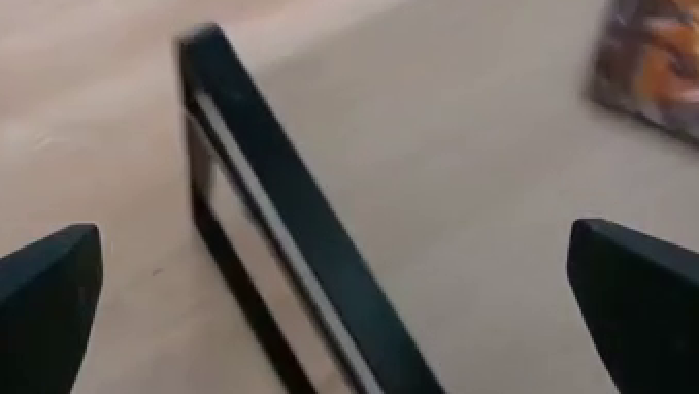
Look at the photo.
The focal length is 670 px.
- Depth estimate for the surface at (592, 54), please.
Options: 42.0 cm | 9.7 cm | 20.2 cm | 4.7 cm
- 20.2 cm
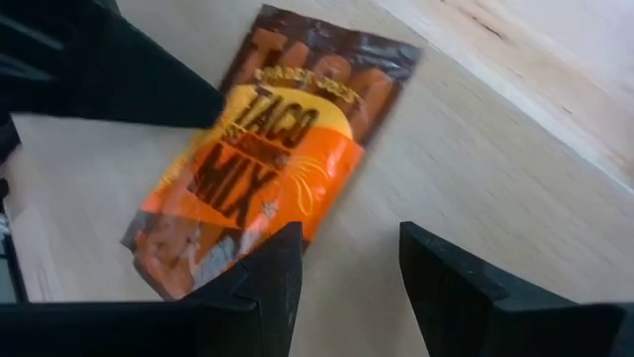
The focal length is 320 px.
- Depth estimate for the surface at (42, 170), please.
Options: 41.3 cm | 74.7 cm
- 41.3 cm
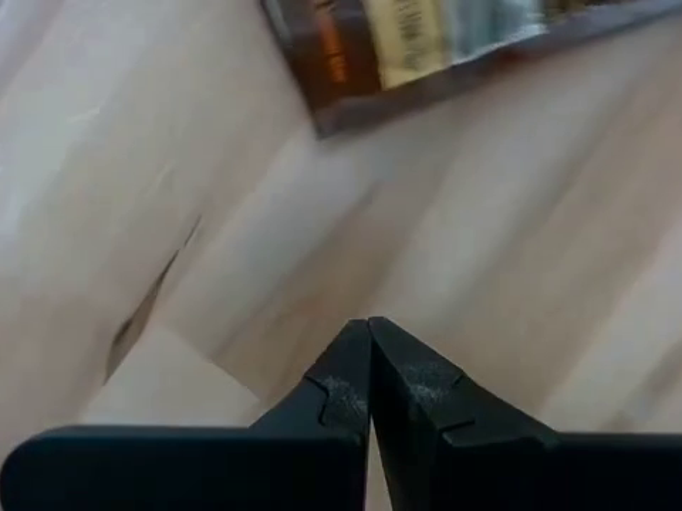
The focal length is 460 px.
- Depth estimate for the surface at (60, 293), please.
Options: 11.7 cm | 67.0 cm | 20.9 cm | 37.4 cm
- 11.7 cm
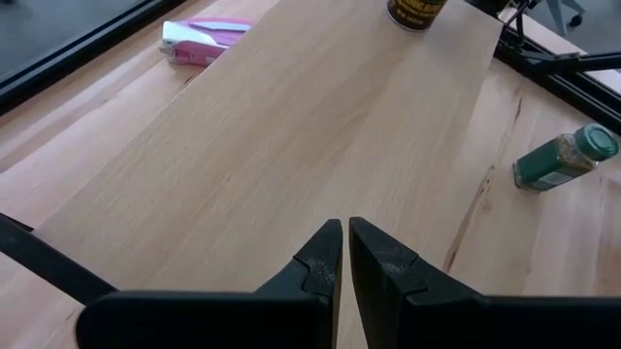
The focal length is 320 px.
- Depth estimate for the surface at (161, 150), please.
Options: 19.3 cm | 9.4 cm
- 19.3 cm
